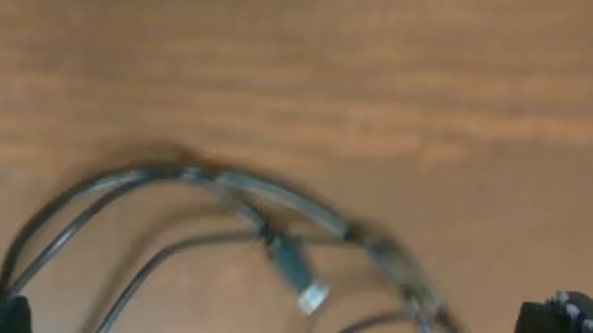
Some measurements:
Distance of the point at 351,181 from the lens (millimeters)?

402 millimeters.

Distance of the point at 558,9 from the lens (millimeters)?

460 millimeters.

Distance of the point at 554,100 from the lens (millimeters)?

450 millimeters.

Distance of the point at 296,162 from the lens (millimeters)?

394 millimeters.

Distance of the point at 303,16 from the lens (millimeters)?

406 millimeters.

